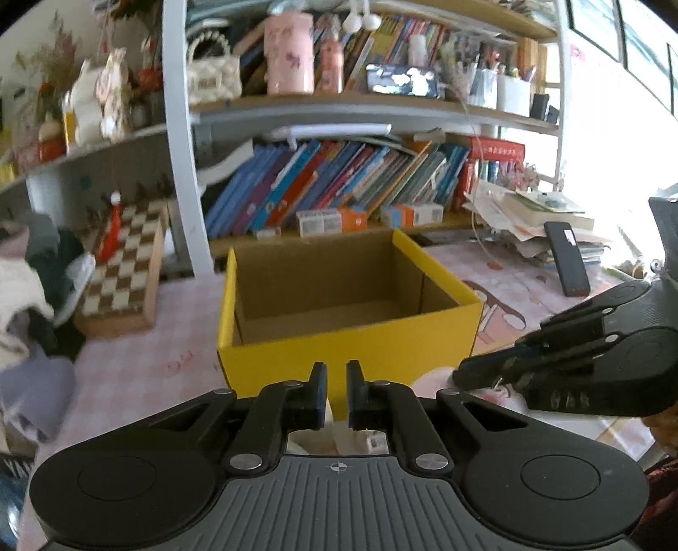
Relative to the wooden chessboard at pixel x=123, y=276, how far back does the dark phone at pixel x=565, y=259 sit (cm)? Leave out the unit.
7.9

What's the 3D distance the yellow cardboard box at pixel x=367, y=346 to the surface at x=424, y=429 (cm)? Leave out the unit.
18.8

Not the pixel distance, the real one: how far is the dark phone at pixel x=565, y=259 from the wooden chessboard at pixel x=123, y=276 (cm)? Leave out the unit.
82.1

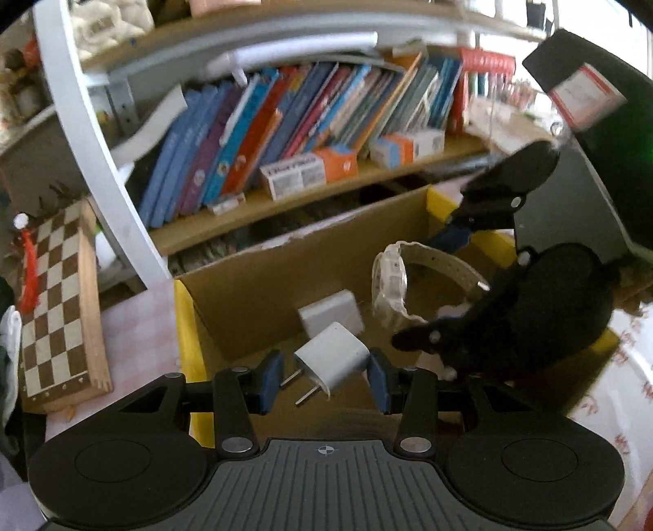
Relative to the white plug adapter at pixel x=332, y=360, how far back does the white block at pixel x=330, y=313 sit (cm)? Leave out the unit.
13.4

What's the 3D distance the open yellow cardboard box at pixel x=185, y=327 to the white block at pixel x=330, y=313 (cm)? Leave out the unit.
12.9

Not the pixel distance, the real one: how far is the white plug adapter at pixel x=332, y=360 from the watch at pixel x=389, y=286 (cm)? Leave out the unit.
6.4

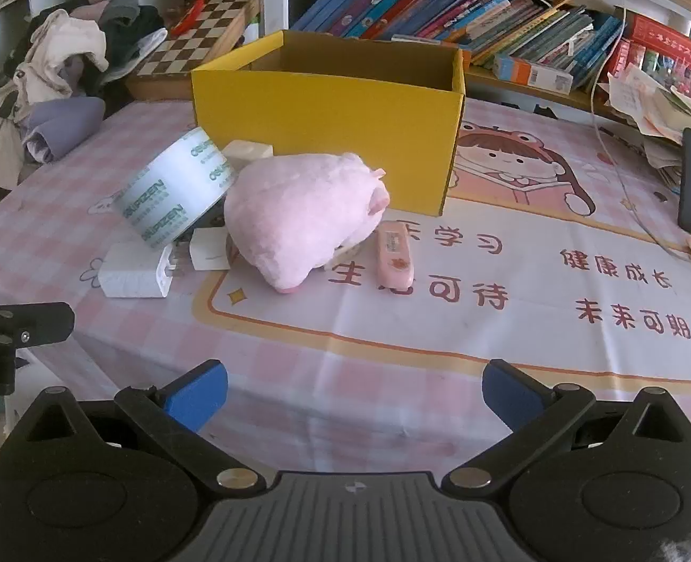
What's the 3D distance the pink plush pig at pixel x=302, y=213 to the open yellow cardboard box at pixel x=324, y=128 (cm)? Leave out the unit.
12.3

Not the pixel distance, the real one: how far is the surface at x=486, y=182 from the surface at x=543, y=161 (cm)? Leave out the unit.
12.8

